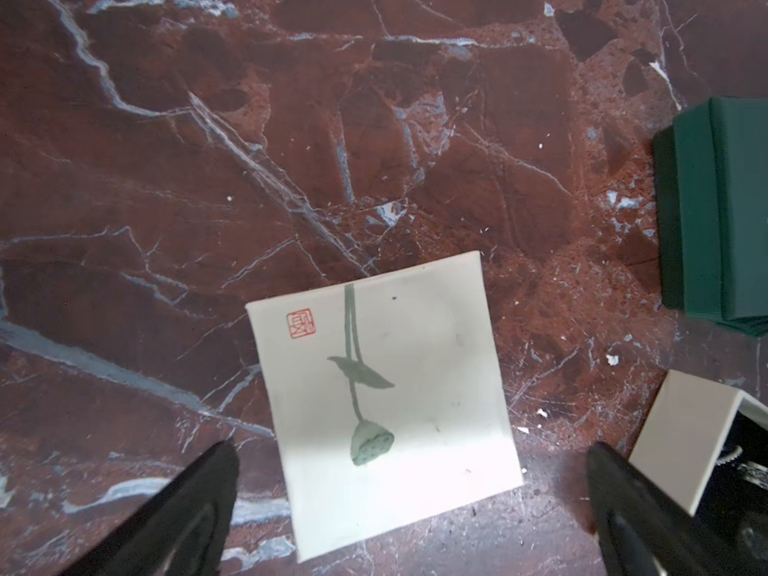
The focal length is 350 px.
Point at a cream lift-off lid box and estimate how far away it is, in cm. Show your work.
Pixel: (381, 361)
Opposite edges: (362, 279), (412, 522)
Apparent size = √((412 - 362)² + (522 - 279)²) = 248 px
Physical size ≈ 8.6 cm
Depth = focal length × physical size / apparent size = 350 × 8.6 / 248 = 12.1 cm
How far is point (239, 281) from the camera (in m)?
0.14
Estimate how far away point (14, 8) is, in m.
0.13
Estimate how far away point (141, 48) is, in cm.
13.9
